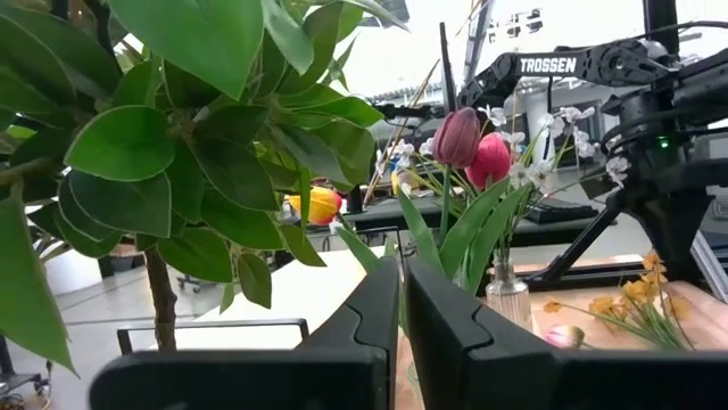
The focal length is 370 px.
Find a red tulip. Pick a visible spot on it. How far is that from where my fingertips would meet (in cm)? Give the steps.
Where the fingertips would meet: pixel (401, 272), depth ≈ 11.0 cm
Red tulip: pixel (491, 164), depth ≈ 30.1 cm
Ahead = object depth − fingertip depth = 30.1 − 11.0 = 19.1 cm
Right of the fingertips ≈ 9.2 cm
Down from the fingertips ≈ -5.5 cm
Distance = √(ahead² + right² + down²) = √(19.1² + 9.2² + (-5.5)²) = 21.9 cm
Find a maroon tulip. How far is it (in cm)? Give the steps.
Pixel: (458, 130)
Opposite edges: (451, 164), (463, 108)
Span in pixels = √((463 − 451)² + (164 − 108)²) = 57 px
Physical span ≈ 4.7 cm
Distance from the camera = focal length × physical span ÷ span in pixels = 370 × 4.7 ÷ 57 = 30.5 cm
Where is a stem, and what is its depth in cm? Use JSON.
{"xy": [163, 295], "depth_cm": 17.3}
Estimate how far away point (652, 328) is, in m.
0.501
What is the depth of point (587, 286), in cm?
67.6
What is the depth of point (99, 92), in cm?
9.9
